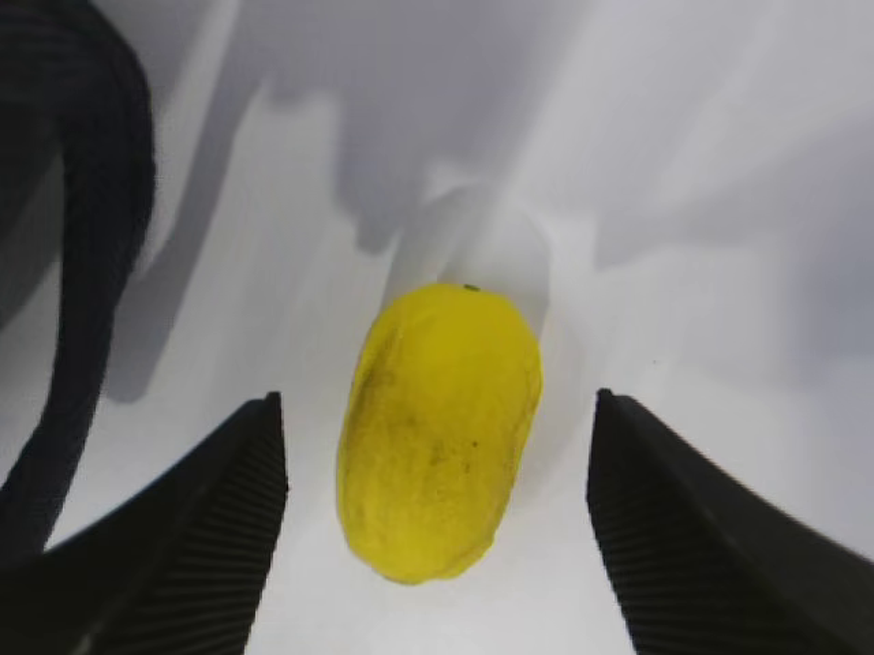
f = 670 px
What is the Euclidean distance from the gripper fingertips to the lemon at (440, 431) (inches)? 0.7in
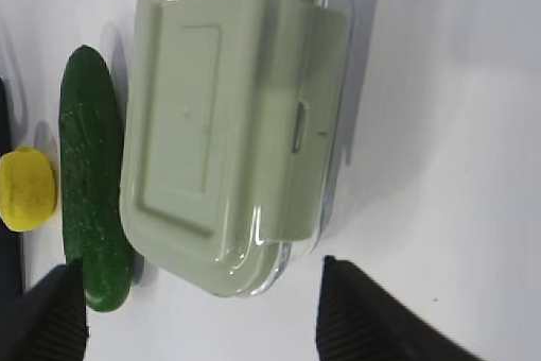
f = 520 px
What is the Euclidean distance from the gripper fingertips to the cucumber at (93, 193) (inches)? 8.5in
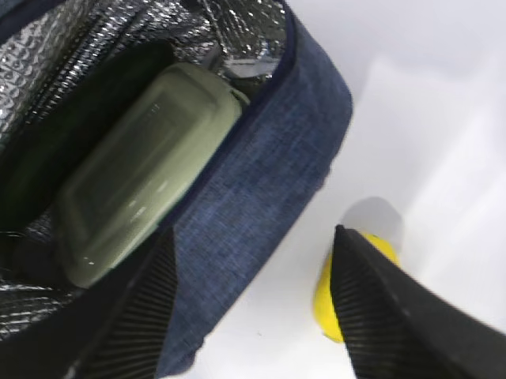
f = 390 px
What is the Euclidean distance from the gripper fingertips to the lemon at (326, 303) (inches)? 6.0in
